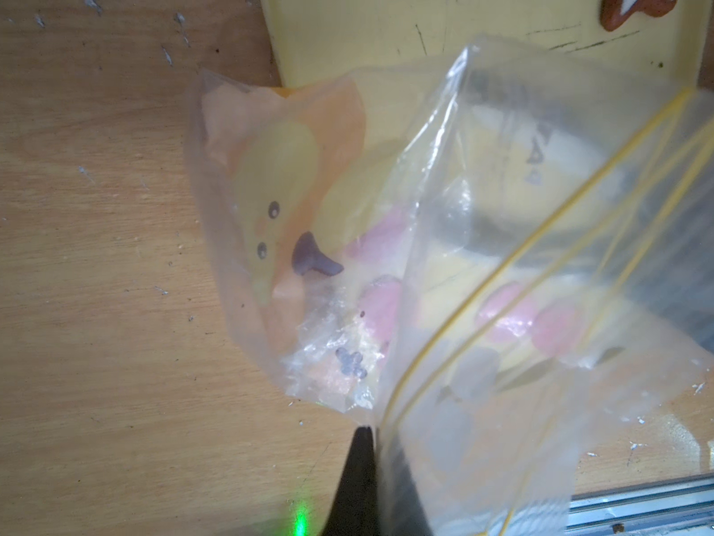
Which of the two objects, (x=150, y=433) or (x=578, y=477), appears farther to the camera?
(x=578, y=477)

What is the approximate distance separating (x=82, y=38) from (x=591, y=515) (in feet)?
1.858

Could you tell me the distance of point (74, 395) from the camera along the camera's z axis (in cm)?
21.4

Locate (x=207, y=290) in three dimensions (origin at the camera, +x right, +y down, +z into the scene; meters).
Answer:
(-0.095, 0.013, 0.195)

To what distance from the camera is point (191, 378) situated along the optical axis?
0.714ft

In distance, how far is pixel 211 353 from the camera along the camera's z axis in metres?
0.212

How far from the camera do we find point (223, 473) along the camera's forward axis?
0.833 ft

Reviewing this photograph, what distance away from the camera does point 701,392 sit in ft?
0.902

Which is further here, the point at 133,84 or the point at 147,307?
the point at 147,307

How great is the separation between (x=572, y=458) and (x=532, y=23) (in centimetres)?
35.1

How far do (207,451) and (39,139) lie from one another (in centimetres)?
21.9

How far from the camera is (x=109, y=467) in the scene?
240mm

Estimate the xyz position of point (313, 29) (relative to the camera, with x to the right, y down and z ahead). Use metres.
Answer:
(-0.021, -0.110, 0.150)

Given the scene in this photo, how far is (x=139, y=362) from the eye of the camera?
209 millimetres

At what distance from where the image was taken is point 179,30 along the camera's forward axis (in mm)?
147

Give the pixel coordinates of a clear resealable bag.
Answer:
(511, 232)

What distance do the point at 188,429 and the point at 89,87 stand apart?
0.213m
